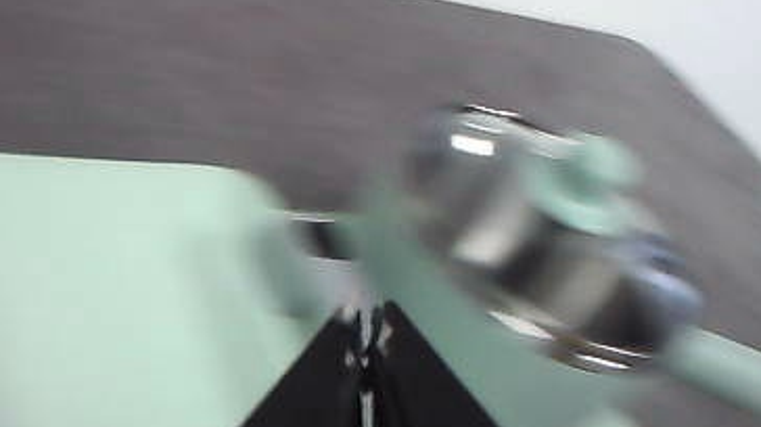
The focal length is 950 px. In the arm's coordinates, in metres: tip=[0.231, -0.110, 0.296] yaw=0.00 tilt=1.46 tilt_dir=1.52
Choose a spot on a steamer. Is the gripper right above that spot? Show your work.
Steamer: at (561, 243)
Where the gripper would land: below the picture
Error right in the picture ≈ 0.138 m
Error up in the picture ≈ 0.236 m
Picture right, in the arm's axes = (cos(yaw), sin(yaw)) = (cos(0.00), sin(0.00)) = (1.000, 0.000)
Picture up, in the arm's axes = (-sin(yaw), cos(yaw)) = (0.000, 1.000)
Move = error right * picture right + error up * picture up = 0.138 * (1.000, 0.000) + 0.236 * (0.000, 1.000) = (0.138, 0.236) m
New position = tip + move = (0.231, -0.110) + (0.138, 0.236) = (0.369, 0.126) m
Length of the move = sqrt(0.138^2 + 0.236^2) = 0.273 m
Lined up (within 0.02 m)? 0.273 >= 0.02, so no
